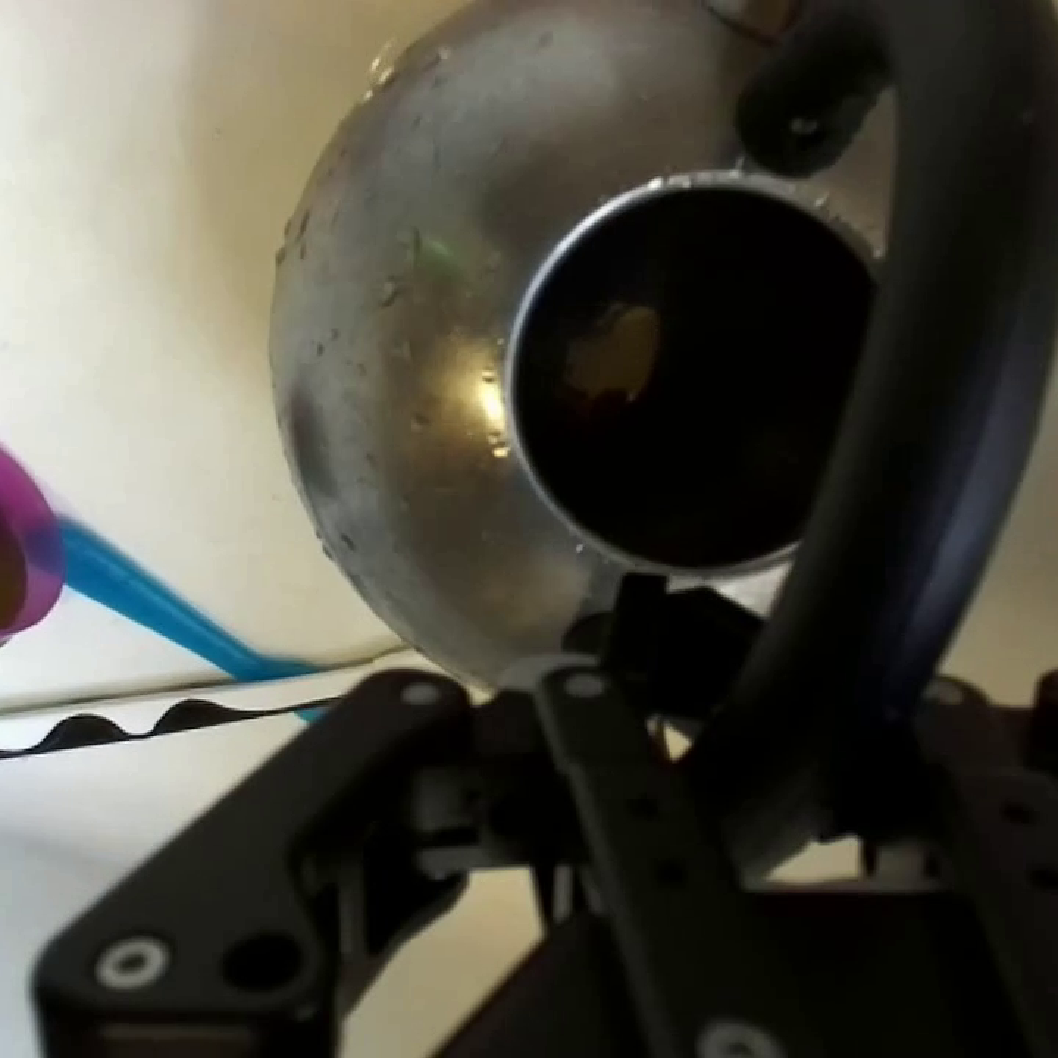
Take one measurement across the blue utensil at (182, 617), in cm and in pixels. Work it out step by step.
Actual span ≈ 9.3 cm
Edges: (63, 548), (286, 678)
Apparent span = √((286 - 63)² + (678 - 548)²) = 258 px
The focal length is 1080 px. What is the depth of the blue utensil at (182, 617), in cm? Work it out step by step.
Depth = focal length × actual span / apparent span = 1080 × 9.3 / 258 = 38.9 cm
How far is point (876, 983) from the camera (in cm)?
8.5
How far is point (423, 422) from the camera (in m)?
0.207
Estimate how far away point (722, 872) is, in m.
0.089
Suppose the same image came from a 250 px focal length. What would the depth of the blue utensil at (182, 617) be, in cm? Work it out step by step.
Depth = focal length × actual span / apparent span = 250 × 9.3 / 258 = 9.0 cm
